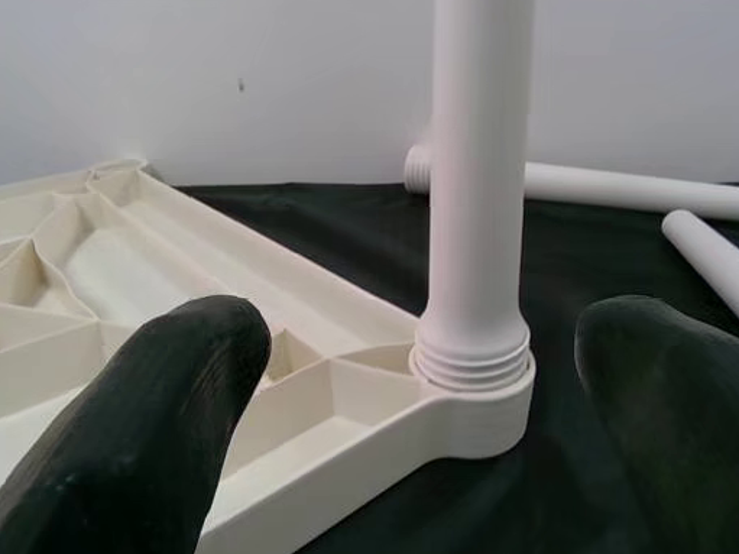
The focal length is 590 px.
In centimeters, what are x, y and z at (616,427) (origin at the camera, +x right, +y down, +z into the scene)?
(3.8, 2.3, 9.0)

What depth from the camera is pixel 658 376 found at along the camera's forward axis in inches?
3.05

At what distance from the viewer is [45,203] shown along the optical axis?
52.6 centimetres

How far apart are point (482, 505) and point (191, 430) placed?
0.634ft

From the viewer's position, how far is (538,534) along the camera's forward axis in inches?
8.67

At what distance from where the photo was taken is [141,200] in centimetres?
52.0

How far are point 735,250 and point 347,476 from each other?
0.323m

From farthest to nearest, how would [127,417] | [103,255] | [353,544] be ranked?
1. [103,255]
2. [353,544]
3. [127,417]

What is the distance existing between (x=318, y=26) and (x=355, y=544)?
1.489 ft

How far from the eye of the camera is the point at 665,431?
0.074 meters

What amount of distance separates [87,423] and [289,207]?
0.488 m

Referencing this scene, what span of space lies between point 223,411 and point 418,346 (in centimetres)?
18.1

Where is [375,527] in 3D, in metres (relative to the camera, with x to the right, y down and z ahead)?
(0.002, 0.097, 0.227)

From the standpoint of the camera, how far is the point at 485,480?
244 millimetres

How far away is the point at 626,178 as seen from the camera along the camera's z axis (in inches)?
19.97

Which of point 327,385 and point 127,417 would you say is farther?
point 327,385

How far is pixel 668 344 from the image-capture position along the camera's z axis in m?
0.079

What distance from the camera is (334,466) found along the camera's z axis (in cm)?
21.8

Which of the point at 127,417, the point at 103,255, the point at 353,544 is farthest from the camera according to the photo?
the point at 103,255

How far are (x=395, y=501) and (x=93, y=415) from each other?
0.637 feet

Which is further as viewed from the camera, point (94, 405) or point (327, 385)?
point (327, 385)

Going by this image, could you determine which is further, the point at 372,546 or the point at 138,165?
the point at 138,165

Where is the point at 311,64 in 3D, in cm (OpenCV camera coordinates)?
(-5.4, -19.8, 54.0)
